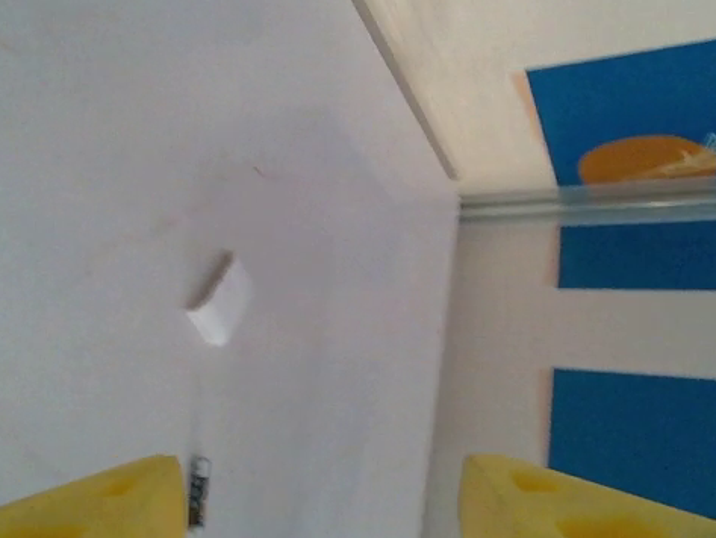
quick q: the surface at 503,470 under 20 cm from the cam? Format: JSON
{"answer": true}
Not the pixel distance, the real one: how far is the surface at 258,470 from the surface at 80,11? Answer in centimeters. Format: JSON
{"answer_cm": 30.7}
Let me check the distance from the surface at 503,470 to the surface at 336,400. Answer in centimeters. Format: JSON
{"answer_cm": 44.8}
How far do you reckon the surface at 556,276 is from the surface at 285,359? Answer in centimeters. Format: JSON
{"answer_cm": 52.6}
